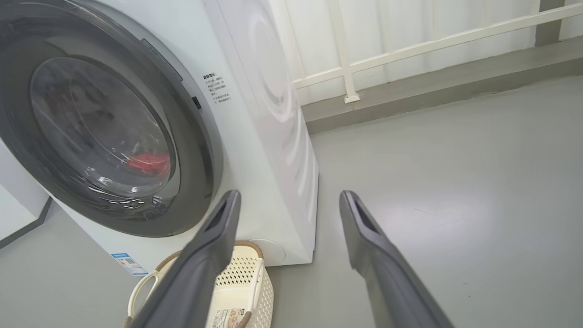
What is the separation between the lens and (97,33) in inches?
12.72

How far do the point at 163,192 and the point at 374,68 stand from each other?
1238mm

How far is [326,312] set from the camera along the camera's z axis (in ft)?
1.734

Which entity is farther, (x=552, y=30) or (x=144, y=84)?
(x=552, y=30)

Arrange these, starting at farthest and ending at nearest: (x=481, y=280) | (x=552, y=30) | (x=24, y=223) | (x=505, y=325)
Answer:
(x=24, y=223) > (x=552, y=30) > (x=481, y=280) > (x=505, y=325)

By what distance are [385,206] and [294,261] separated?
314 mm

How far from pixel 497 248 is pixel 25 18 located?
91.9cm

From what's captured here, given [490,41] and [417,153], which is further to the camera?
[490,41]

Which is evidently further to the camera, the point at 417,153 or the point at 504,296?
the point at 417,153

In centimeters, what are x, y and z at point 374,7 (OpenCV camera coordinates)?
(37.3, -71.0, 118.1)

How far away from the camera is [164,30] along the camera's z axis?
0.356m

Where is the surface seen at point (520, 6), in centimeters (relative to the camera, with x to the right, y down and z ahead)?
(97.4, -67.2, 108.5)

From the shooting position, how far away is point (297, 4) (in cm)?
117.5

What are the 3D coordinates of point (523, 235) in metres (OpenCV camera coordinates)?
(0.503, 0.155, 0.540)

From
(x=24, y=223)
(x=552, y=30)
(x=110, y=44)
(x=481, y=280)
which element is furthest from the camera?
(x=24, y=223)

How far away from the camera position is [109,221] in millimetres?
554

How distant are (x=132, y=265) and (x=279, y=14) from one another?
3.899 ft

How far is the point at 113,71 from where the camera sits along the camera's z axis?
0.366 meters

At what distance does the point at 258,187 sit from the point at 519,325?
519mm

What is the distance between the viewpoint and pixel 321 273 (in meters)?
0.613

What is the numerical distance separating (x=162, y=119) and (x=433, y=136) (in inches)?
36.53

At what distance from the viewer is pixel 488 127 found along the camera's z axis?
2.967 feet

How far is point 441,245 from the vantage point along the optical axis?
0.583m
